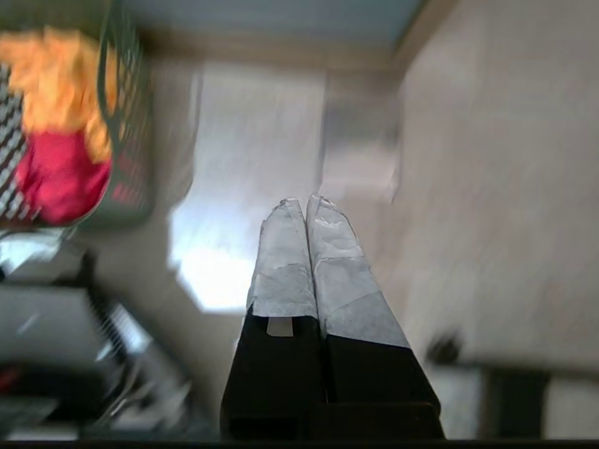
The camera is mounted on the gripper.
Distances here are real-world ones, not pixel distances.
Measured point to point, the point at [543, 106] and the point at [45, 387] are 99 cm apart.
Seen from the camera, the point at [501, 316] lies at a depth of 79 cm.
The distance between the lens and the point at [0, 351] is 48 cm.
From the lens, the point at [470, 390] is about 78 cm away.
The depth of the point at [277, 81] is 77 cm.
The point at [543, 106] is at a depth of 83 cm.
